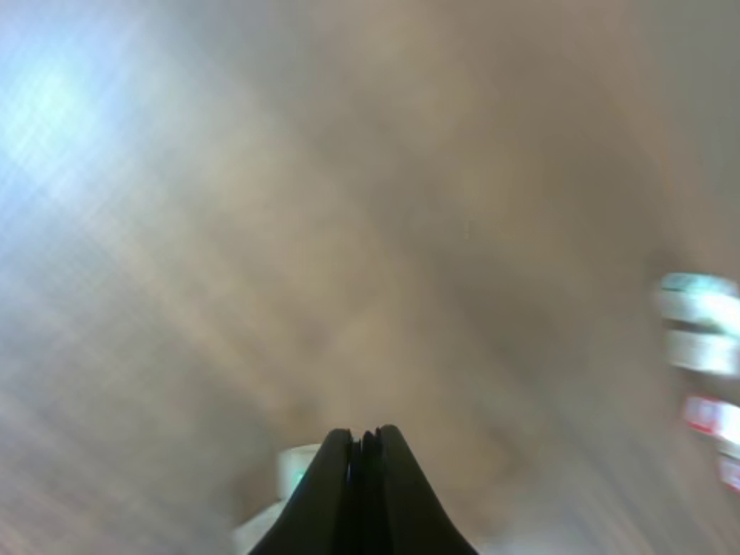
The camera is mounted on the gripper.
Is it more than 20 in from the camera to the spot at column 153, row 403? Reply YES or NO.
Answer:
NO
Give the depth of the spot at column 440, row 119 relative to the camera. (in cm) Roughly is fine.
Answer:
It's about 30 cm away.
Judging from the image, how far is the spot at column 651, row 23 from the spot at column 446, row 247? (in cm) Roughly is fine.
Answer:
Around 23 cm.
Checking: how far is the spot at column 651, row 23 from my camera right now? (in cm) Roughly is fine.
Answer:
36 cm or so.
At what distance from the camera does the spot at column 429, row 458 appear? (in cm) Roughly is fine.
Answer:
I'd estimate 32 cm.
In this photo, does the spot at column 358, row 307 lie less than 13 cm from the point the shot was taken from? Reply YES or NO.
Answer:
NO
